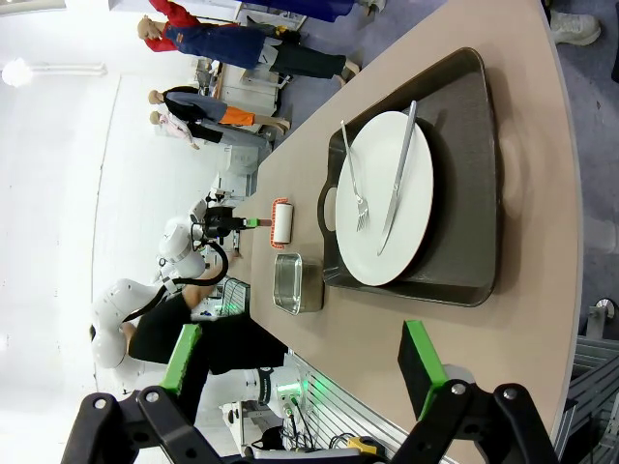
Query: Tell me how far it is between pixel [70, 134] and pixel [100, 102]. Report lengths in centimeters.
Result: 72.1cm.
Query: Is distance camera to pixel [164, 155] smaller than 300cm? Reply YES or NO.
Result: NO.
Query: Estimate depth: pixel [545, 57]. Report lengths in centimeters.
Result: 26.2cm.
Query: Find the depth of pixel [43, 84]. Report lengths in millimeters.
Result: 4275mm.
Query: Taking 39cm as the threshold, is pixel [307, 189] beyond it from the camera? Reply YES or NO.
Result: YES.
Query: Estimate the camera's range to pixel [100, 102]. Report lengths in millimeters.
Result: 4743mm.
